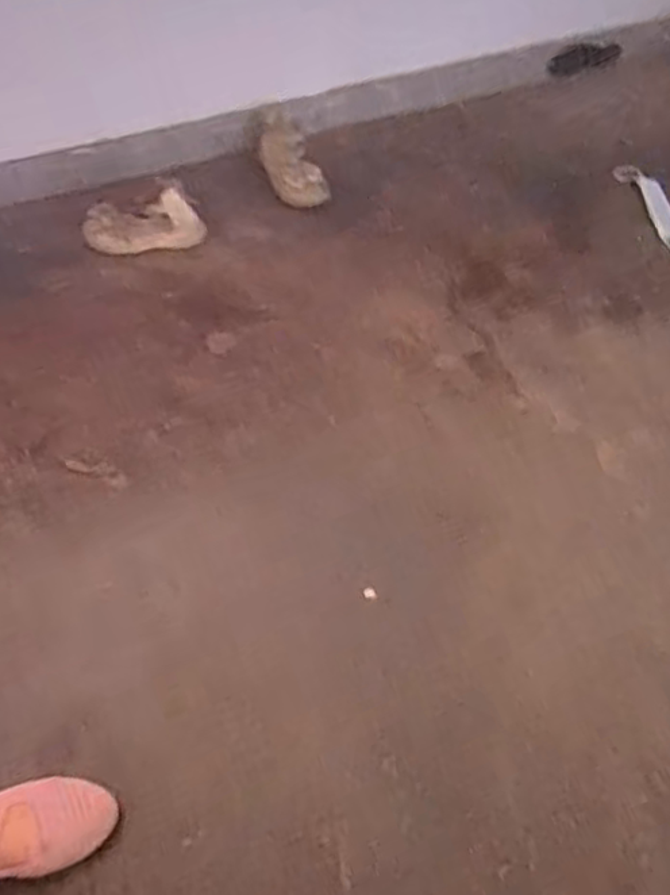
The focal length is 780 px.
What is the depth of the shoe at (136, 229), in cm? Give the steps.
Edge pixels: (85, 242), (199, 214)
Physical span across the view ≈ 19.8 cm
Span in the image = √((199 - 85)² + (242 - 214)²) = 117 px
Depth = focal length × physical span / span in the image = 780 × 19.8 / 117 = 132.0 cm
